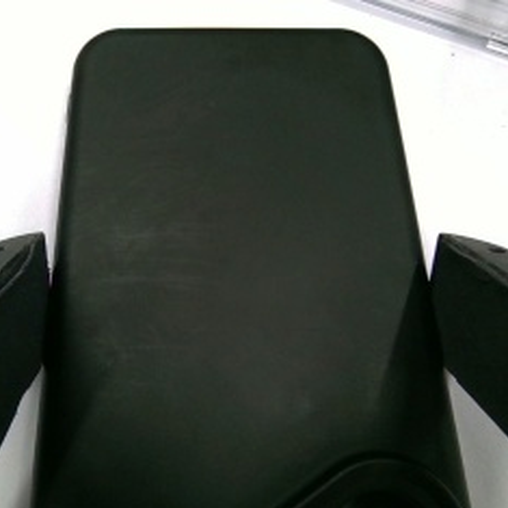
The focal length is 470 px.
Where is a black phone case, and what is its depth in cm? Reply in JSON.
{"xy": [245, 394], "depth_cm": 8.2}
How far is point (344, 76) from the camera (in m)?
0.103
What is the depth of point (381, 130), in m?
0.099
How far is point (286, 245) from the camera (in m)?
0.090
